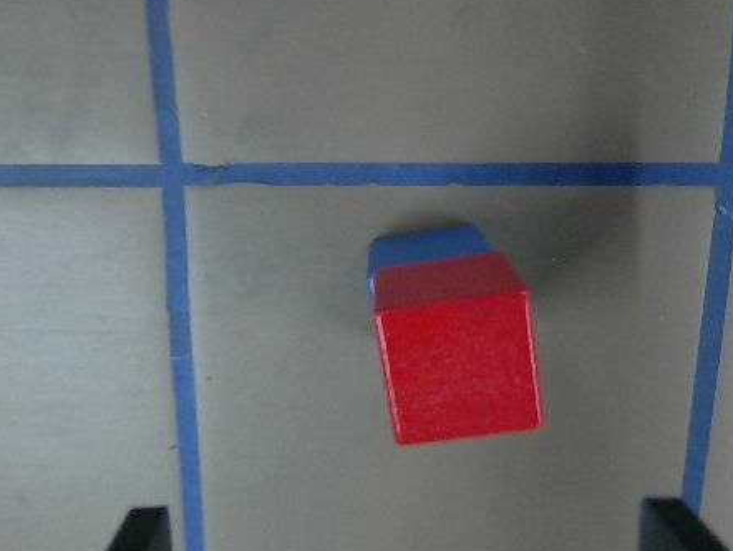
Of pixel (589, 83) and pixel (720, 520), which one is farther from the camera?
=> Pixel (720, 520).
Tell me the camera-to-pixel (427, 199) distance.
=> 0.330 m.
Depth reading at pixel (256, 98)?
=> 0.318 m.
